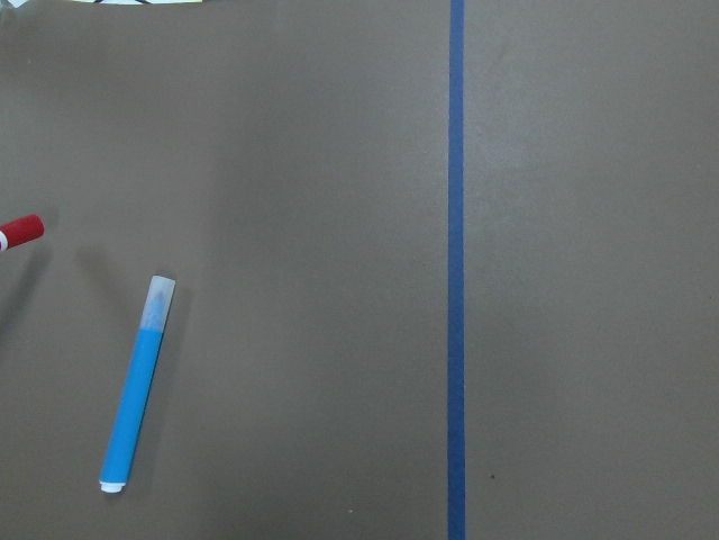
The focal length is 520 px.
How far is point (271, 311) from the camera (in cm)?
34.0
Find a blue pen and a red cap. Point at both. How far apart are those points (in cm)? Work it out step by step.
Blue pen: pixel (128, 421), depth: about 31.9 cm
Red cap: pixel (28, 227), depth: about 33.1 cm
Gap in the image plane: about 13.9 cm
Depth gap = 33.1 - 31.9 = 1.2 cm
Straight-line distance = sqrt(gap in the image plane^2 + depth gap^2) = sqrt(13.9^2 + 1.2^2) = 14.0 cm
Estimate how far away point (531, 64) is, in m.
0.373
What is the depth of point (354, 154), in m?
0.366
